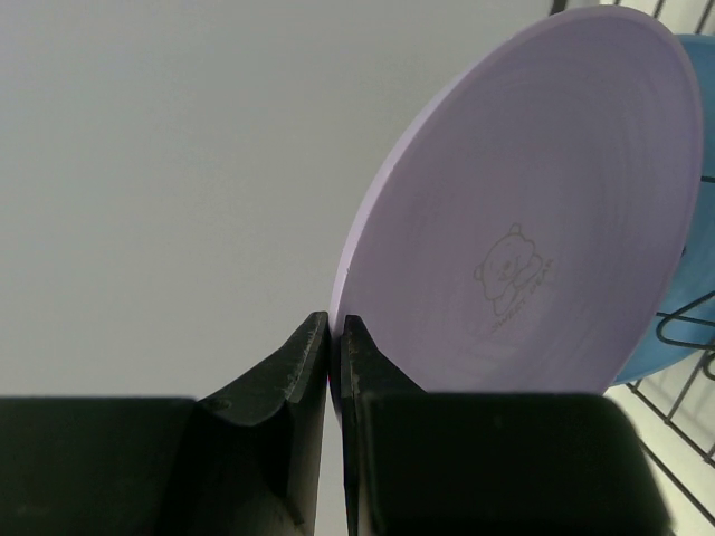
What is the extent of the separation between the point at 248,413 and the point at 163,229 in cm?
31.0

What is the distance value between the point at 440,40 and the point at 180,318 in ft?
1.087

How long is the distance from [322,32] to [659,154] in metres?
0.295

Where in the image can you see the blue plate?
(696, 225)

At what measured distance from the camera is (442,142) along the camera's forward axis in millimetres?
130

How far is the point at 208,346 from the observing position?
352mm

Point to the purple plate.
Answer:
(525,201)

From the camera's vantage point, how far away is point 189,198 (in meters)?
0.347

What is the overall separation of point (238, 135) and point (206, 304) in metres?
0.139

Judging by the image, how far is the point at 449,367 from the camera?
0.182 meters

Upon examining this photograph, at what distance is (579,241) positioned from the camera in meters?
0.181

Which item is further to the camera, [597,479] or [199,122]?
[199,122]

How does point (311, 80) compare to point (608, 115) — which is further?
point (311, 80)

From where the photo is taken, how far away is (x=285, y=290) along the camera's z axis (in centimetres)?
36.4

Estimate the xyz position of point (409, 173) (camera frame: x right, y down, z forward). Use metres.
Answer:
(0.017, -0.030, 0.131)

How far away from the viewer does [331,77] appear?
14.59 inches

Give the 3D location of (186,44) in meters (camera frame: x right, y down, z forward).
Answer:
(-0.134, -0.185, 0.347)

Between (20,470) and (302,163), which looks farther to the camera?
(302,163)

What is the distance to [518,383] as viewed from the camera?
198 mm
